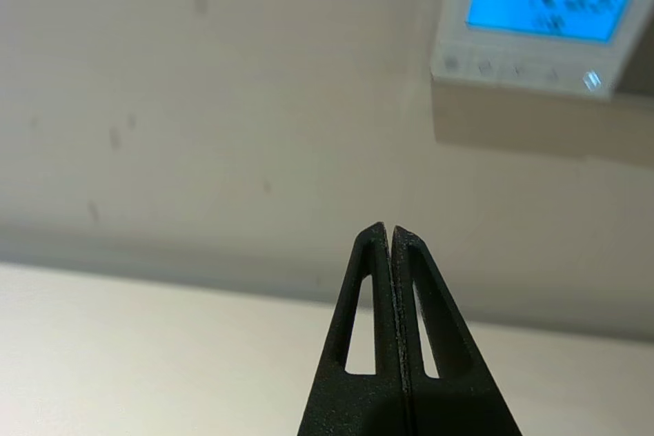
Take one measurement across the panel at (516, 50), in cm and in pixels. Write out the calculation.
Physical size: about 8.9 cm
Endpoints: (432, 50), (633, 50)
Size in pixels = 633 - 432 = 201 px
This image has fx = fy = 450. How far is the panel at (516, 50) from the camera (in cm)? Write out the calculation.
Distance = focal length * physical size / size in pixels = 450 * 8.9 / 201 = 19.9 cm
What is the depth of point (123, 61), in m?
0.247
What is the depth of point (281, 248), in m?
0.332
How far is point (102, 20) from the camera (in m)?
0.233
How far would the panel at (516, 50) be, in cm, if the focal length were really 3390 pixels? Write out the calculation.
Distance = focal length * physical size / size in pixels = 3390 * 8.9 / 201 = 150.1 cm
